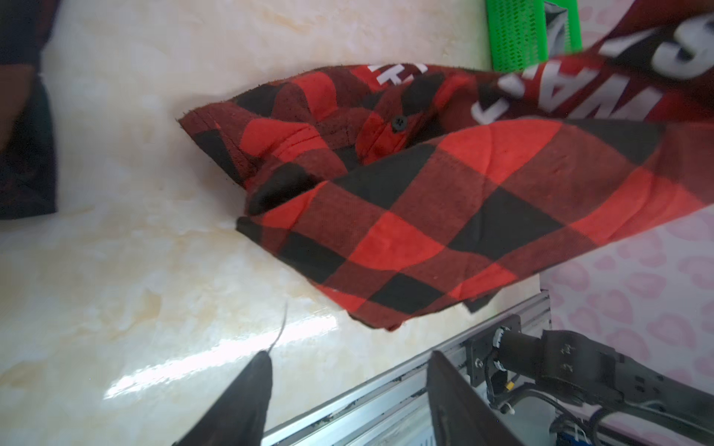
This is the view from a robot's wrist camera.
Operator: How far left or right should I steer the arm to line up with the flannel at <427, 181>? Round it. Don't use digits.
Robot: Four centimetres right
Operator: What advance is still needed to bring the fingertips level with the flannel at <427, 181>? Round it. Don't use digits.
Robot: Six centimetres
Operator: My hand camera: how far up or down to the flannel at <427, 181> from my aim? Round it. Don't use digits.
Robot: Five centimetres up
